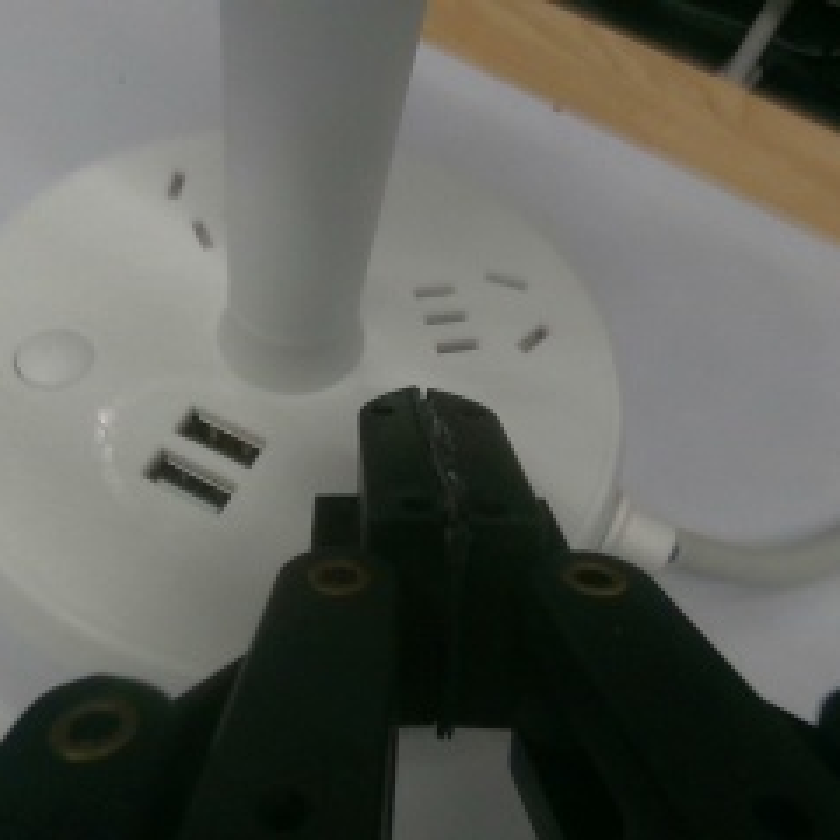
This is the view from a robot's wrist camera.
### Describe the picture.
A black gripper is held over a round white base with power sockets, two USB ports, a round button and an upright post, with a cable at its side and a wooden edge behind it.

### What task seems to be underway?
The robot seems to be reaching toward a white power strip base, perhaps to press its button or use a socket.

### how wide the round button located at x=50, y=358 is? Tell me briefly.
The round button located at x=50, y=358: about 1.2 cm.

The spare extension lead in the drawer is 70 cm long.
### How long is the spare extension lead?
70 cm

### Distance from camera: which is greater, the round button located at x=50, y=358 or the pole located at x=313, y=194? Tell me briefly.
The round button is the farther one.

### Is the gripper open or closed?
The gripper is closed.

